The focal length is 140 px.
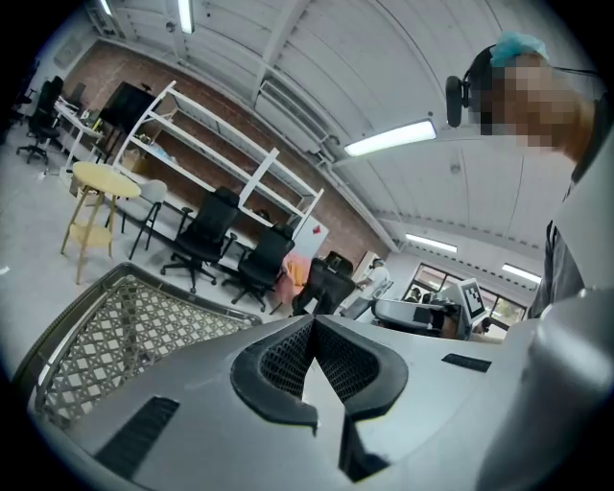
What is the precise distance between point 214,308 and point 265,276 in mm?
1221

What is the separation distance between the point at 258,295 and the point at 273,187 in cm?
187.6

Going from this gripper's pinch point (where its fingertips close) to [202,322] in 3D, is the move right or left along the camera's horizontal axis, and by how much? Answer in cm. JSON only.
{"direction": "left", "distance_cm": 37.4}

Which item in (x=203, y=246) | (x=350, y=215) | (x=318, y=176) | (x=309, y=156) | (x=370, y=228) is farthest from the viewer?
(x=370, y=228)

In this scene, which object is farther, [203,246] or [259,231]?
[259,231]

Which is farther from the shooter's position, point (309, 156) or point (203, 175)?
point (309, 156)

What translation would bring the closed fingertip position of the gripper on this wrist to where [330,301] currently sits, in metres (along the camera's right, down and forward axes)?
(0.190, 0.503, 1.236)

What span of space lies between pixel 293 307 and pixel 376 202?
3122mm

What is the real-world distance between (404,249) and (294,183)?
4.167 m

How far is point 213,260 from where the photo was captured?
4.282 feet

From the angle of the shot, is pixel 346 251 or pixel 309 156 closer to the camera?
pixel 309 156

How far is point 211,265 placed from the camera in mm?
1890

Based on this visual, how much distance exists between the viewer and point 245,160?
217.8 centimetres

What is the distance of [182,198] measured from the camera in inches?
73.28

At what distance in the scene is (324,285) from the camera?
4.462ft

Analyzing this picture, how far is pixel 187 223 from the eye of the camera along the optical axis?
1889 millimetres

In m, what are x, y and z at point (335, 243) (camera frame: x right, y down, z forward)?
(0.617, -0.033, 3.517)

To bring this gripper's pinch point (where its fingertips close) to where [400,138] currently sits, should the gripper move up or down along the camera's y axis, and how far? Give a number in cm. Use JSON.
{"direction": "up", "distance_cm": 113.5}

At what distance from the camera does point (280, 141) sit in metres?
2.338

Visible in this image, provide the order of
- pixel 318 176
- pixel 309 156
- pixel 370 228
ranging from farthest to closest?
pixel 370 228
pixel 318 176
pixel 309 156

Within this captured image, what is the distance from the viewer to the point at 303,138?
2.112 m

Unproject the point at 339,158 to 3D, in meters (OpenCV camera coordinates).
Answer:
(0.561, -1.664, 2.544)

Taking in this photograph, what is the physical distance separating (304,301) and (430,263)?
14.367 feet

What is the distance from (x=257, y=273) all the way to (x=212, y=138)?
2331 mm

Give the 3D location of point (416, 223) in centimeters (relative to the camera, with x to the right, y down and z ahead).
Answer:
(225.5, -43.5, 265.3)

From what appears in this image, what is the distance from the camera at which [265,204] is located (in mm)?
2515

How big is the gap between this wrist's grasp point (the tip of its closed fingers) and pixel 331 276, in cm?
123.4
